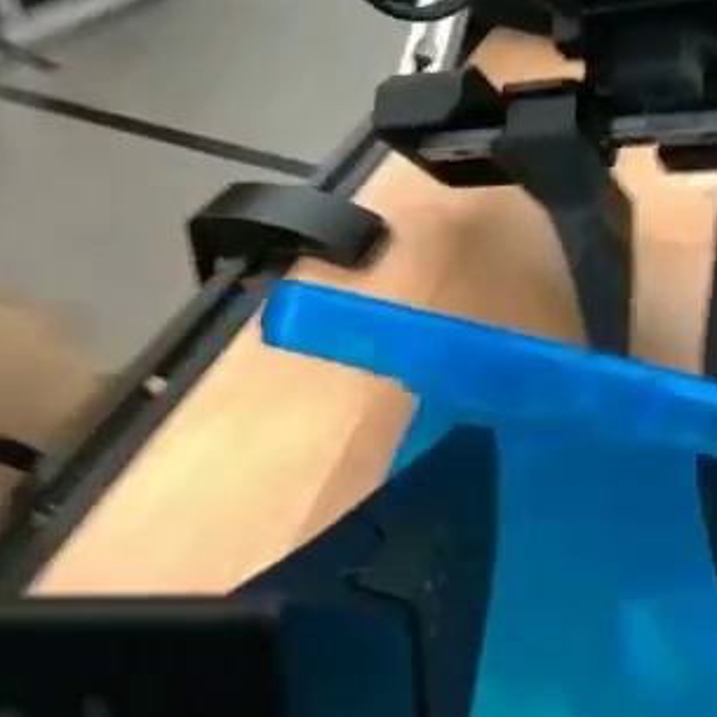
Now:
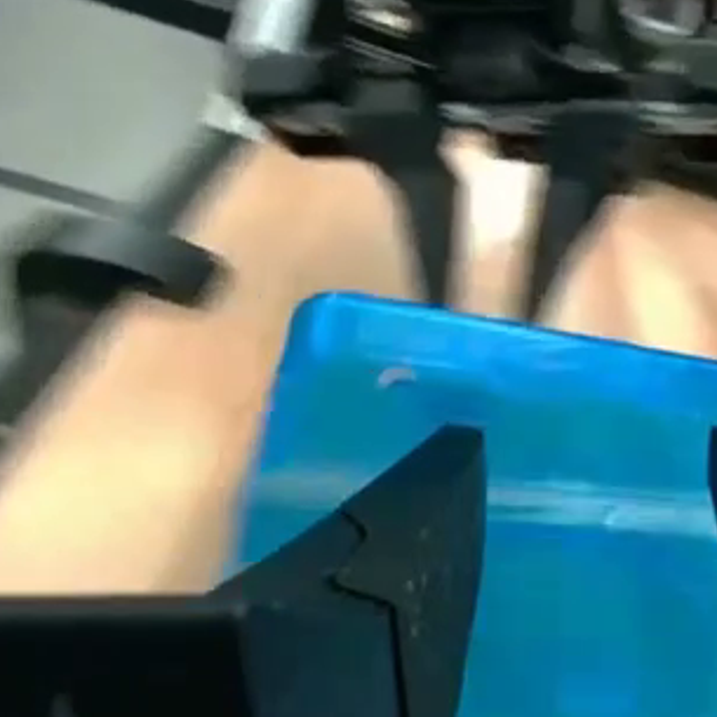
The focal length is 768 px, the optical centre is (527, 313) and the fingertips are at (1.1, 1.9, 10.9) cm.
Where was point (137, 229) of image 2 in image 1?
[313, 193]
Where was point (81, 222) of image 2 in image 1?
[255, 189]
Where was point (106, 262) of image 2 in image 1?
[277, 226]
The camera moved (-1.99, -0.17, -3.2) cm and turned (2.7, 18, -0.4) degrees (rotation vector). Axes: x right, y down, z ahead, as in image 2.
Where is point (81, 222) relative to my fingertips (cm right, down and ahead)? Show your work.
Match in image 1: (255, 189)
Lens distortion: small
Without the rotation = (255, 189) rotated by (-2.7, -18, 0.4) degrees = (-58, 203)
Shift in x = -58 − 81 = -139 px
Pixels from centre = -58 − 527 = -585 px
Depth = (focal length × move right − pixels from centre × move ahead) ÷ shift = (768 × (-1.99) − (-585) × (-3.2)) ÷ (-139) = (-1528.32 − 1872) ÷ (-139) = -3400.32 ÷ (-139) = 24.5 cm
Right of the camera ≈ -14.4 cm
Down from the camera ≈ -3.0 cm
Offset = (right, down, depth) − fingertips = (-14.4, -3.0, 24.5) − (1.1, 1.9, 10.9) = (-15.5, -4.9, 13.6) cm
Between the fingers? no
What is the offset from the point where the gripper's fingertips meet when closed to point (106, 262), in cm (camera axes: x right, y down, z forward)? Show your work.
Match in image 1: (277, 226)
Lens distortion: small
Without the rotation = (277, 226) rotated by (-2.7, -18, 0.4) degrees = (-29, 248)
Shift in x = -29 − 106 = -135 px
Pixels from centre = -29 − 527 = -556 px
Depth = (focal length × move right − pixels from centre × move ahead) ÷ shift = (768 × (-1.99) − (-556) × (-3.2)) ÷ (-135) = (-1528.32 − 1779.2) ÷ (-135) = -3307.52 ÷ (-135) = 24.5 cm
Right of the camera = (x − centre x) × depth ÷ focal length = (106 − 527) × 24.5 ÷ 768 = -13.4 cm
Down from the camera = (y − centre y) × depth ÷ focal length = (262 − 313) × 24.5 ÷ 768 = -1.6 cm
Offset = (right, down, depth) − fingertips = (-13.4, -1.6, 24.5) − (1.1, 1.9, 10.9) = (-14.5, -3.5, 13.6) cm
Between the fingers? no
